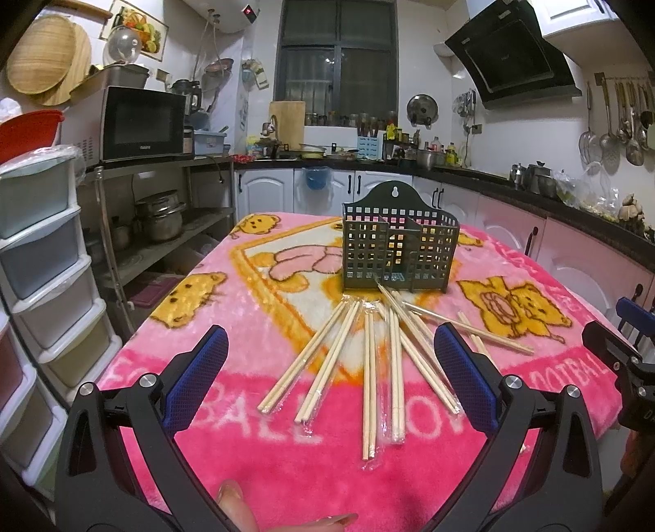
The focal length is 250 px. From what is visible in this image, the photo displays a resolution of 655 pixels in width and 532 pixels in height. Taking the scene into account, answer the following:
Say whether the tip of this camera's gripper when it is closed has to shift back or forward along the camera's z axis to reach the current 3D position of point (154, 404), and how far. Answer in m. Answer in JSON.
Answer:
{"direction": "back", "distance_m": 0.077}

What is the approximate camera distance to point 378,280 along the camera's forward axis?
37.3 centimetres

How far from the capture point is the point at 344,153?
1.881 meters

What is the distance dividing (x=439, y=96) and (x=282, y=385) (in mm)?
2549

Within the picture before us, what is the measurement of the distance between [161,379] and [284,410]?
0.151m

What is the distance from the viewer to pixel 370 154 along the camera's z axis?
6.722ft

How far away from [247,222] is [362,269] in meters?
0.456

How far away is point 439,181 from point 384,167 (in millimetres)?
486

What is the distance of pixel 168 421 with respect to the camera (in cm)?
5.1

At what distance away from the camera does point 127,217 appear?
1003 millimetres

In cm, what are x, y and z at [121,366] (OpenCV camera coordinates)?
(-22.9, 11.8, 19.3)

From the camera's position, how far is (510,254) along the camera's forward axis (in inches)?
21.50

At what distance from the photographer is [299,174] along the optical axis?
1.633m

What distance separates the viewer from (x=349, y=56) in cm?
182.8

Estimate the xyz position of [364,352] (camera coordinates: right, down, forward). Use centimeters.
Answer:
(4.0, 9.9, 25.9)

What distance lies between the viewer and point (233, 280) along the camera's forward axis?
39.7 centimetres

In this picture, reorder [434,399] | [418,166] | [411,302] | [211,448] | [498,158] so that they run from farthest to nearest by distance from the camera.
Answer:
[418,166], [498,158], [411,302], [434,399], [211,448]

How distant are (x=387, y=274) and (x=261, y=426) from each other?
10.90 inches

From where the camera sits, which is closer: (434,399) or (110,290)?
(434,399)

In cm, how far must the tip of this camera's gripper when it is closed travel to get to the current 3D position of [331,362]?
12.6

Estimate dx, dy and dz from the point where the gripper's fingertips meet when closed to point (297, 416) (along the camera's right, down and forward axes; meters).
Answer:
(-0.024, 0.092, 0.046)

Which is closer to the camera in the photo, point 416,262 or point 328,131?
point 416,262

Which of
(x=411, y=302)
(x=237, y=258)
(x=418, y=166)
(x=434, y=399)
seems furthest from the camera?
(x=418, y=166)

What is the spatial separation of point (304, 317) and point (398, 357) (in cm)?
13.1

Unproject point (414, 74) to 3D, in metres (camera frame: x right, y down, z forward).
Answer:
(0.816, -1.728, 1.771)

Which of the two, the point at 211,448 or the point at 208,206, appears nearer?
the point at 211,448

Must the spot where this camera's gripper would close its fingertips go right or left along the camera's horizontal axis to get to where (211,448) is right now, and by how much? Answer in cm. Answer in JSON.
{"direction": "left", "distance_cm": 8.9}
